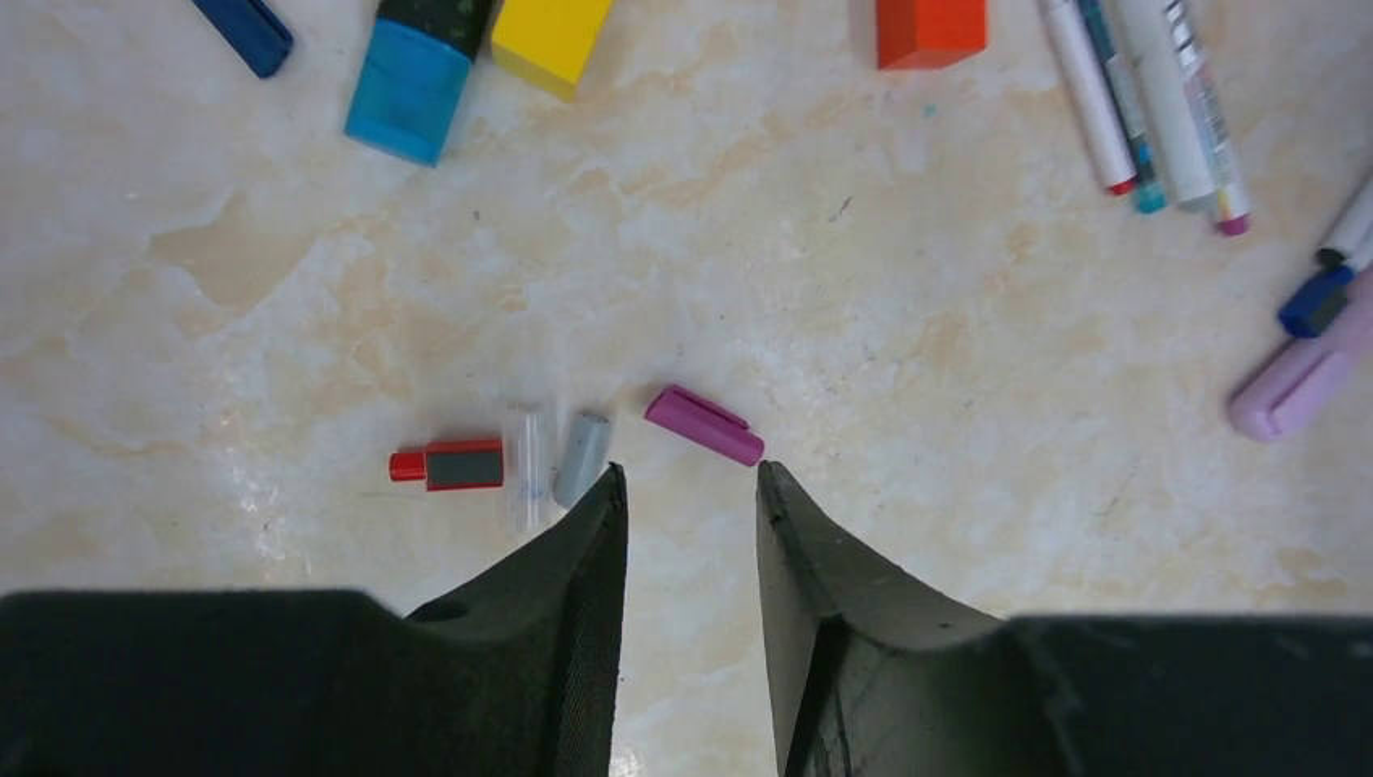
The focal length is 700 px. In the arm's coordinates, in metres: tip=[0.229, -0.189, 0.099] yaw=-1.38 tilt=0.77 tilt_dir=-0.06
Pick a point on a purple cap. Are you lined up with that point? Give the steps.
Purple cap: at (705, 424)
Spot straight below the gripper: (635, 413)
Offset right in the image ~ 0.022 m
Offset up in the image ~ -0.003 m
Image right, in the arm's axes = (cos(yaw), sin(yaw)) = (cos(-1.38), sin(-1.38)) = (0.190, -0.982)
Image up, in the arm's axes = (-sin(yaw), cos(yaw)) = (0.982, 0.190)
Move = offset right * image right + offset up * image up = 0.022 * (0.190, -0.982) + (-0.003) * (0.982, 0.190) = (0.001, -0.022) m
Target = tip + move = (0.229, -0.189) + (0.001, -0.022) = (0.230, -0.211) m
Length of the move = sqrt(0.001**2 + (-0.022)**2) = 0.022 m
Lined up (within 0.02 m)? 0.022 >= 0.02, so no
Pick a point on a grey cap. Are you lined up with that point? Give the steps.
Grey cap: at (580, 458)
Spot straight below the gripper: (635, 413)
Offset right in the image ~ -0.020 m
Offset up in the image ~ -0.012 m
Image right, in the arm's axes = (cos(yaw), sin(yaw)) = (cos(-1.38), sin(-1.38)) = (0.190, -0.982)
Image up, in the arm's axes = (-sin(yaw), cos(yaw)) = (0.982, 0.190)
Move = offset right * image right + offset up * image up = -0.020 * (0.190, -0.982) + (-0.012) * (0.982, 0.190) = (-0.016, 0.017) m
Target = tip + move = (0.229, -0.189) + (-0.016, 0.017) = (0.213, -0.172) m
Length of the move = sqrt((-0.016)**2 + 0.017**2) = 0.023 m
Lined up (within 0.02 m)? 0.023 >= 0.02, so no
